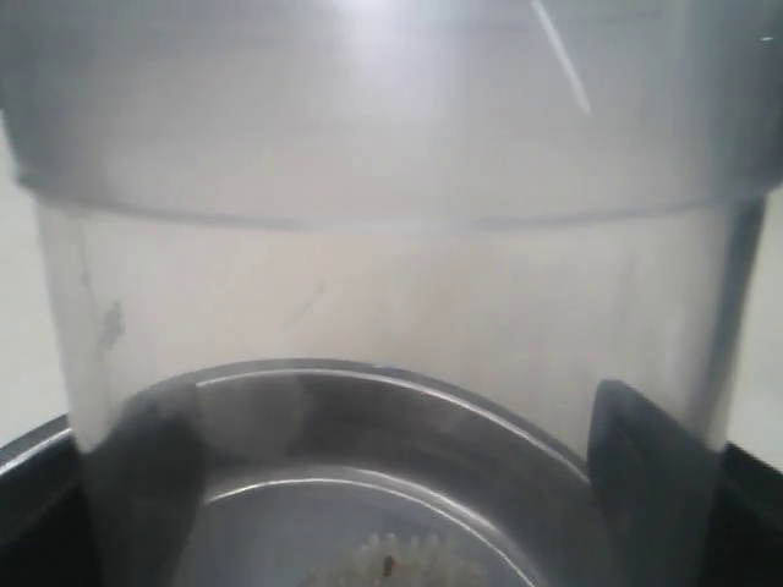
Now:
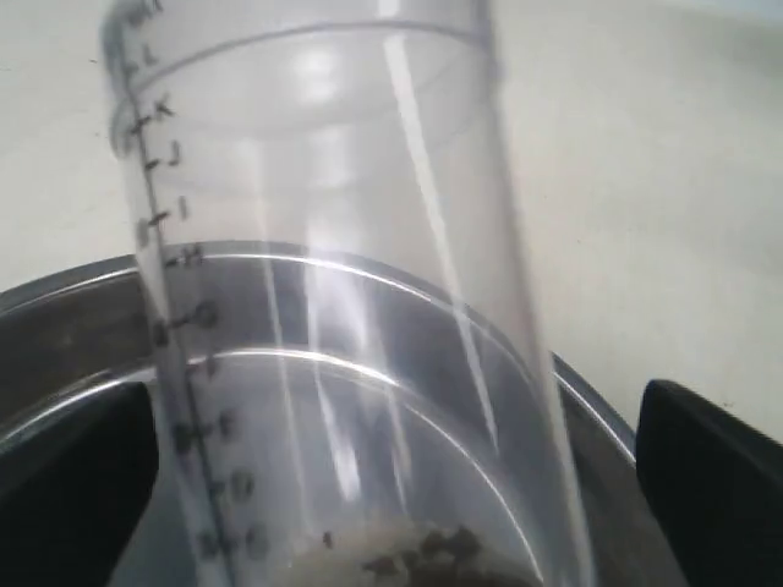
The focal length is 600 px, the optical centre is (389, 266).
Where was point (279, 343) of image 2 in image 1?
[364, 463]
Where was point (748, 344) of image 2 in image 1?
out of view
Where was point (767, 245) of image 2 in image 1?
out of view
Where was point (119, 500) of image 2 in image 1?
on the gripper
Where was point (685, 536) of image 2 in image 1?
on the gripper
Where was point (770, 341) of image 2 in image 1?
out of view
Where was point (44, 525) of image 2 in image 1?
on the gripper
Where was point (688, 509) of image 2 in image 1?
on the gripper
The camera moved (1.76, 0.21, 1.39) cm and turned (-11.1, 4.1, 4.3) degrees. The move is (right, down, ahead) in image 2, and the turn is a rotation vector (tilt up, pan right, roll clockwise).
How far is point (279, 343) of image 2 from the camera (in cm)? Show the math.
Match in image 1: (364, 463)
Lens distortion: small
Without the rotation = (364, 463) rotated by (11.1, -4.1, -4.3) degrees = (333, 344)
Disparity in x = 333 - 279 = 54 px
Pixels from centre = 333 - 389 = -56 px
Depth = (focal length * move right - pixels from centre * move ahead) / disparity = (600 * 1.76 - (-56) * 1.39) / 54 = (1056 - (-77.84)) / 54 = 1133.84 / 54 = 21.0 cm
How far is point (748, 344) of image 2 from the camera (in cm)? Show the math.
Match in image 1: out of view, so can't triangulate
Depth: about 26.9 cm
